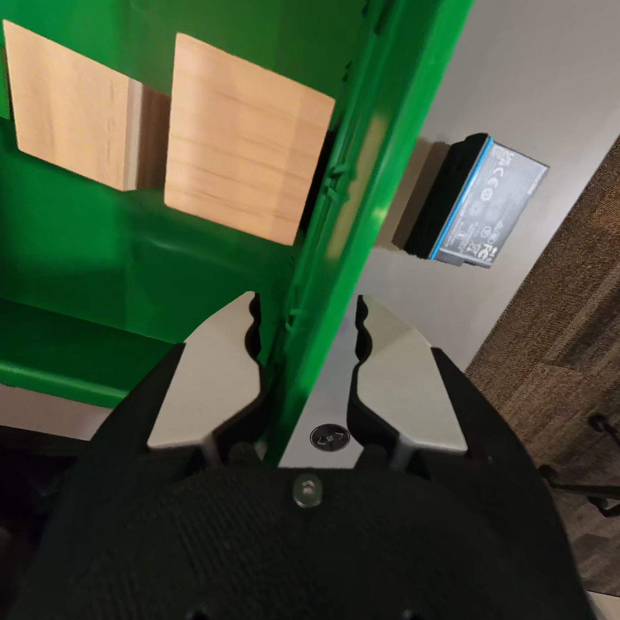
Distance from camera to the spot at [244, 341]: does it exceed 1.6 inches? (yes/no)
yes
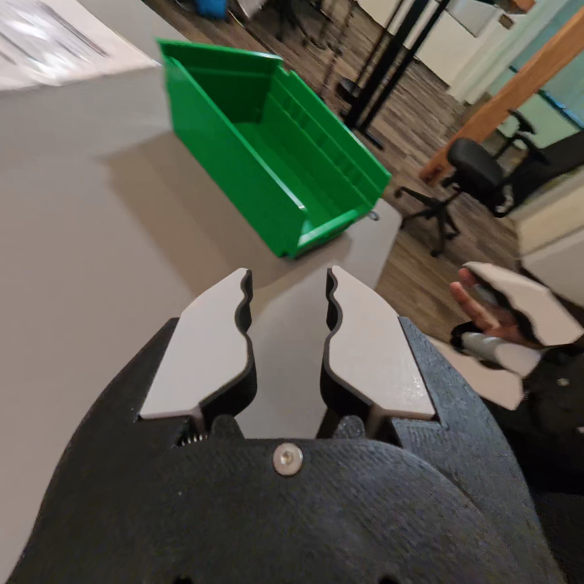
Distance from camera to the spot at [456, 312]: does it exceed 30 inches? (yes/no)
yes
